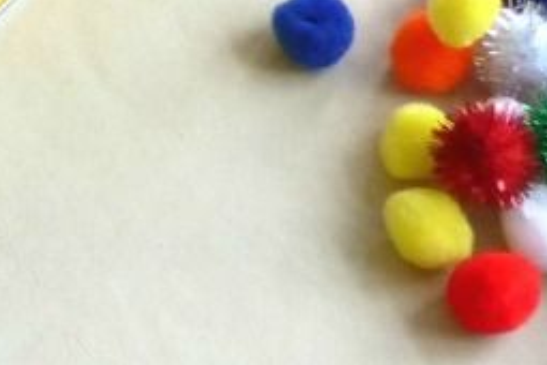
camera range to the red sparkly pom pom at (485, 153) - 60.6cm
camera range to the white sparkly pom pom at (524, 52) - 62.7cm
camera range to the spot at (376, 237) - 61.0cm
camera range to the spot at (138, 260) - 60.1cm
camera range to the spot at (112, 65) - 63.7cm
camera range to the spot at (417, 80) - 63.3cm
